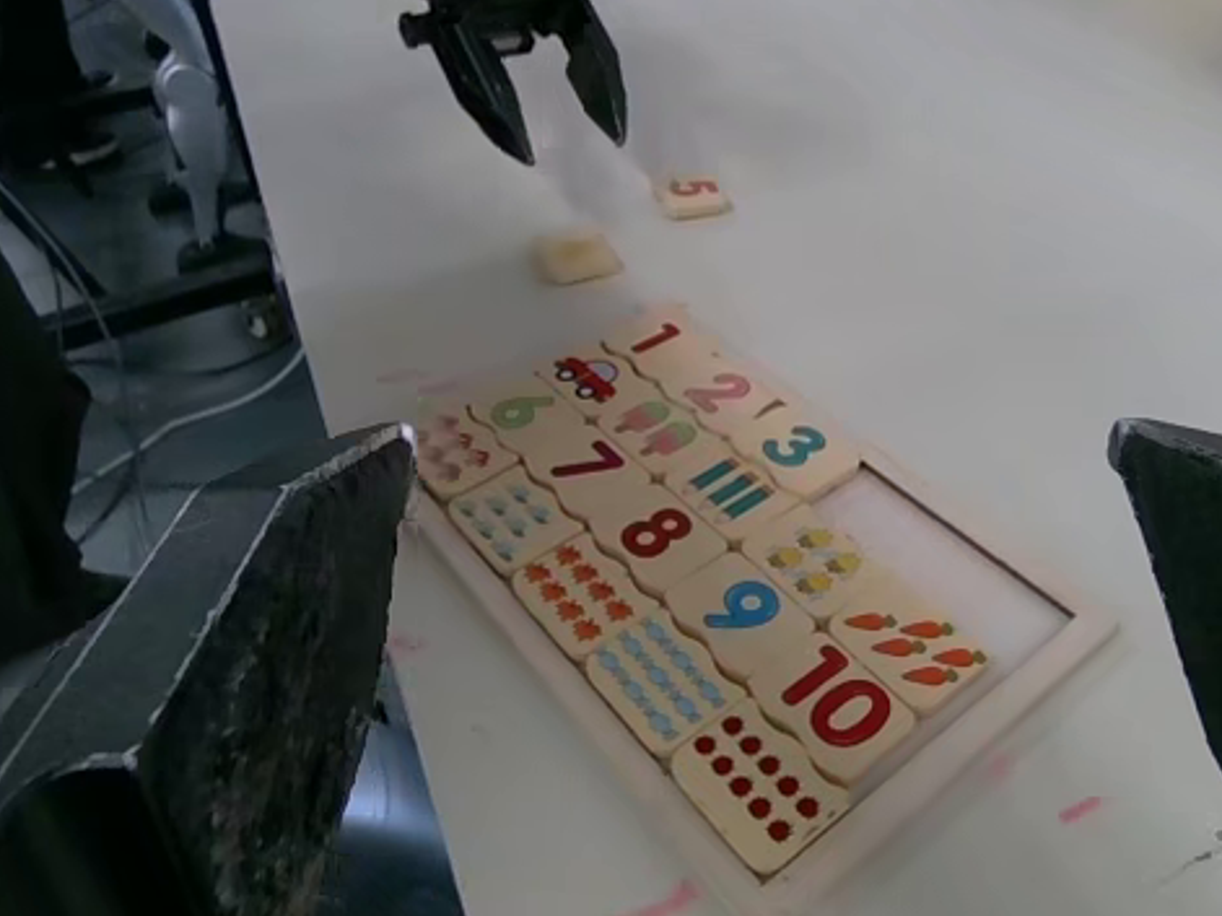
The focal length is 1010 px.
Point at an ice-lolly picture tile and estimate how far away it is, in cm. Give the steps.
Pixel: (652, 670)
Opposite edges: (619, 716), (700, 646)
Apparent size = √((700 − 619)² + (716 − 646)²) = 107 px
Actual size ≈ 2.7 cm
Distance = focal length × actual size / apparent size = 1010 × 2.7 / 107 = 25.5 cm
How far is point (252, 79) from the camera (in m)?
0.586
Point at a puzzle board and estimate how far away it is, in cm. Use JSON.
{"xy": [774, 637], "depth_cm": 26.6}
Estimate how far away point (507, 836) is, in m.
0.231
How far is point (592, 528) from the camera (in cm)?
29.9
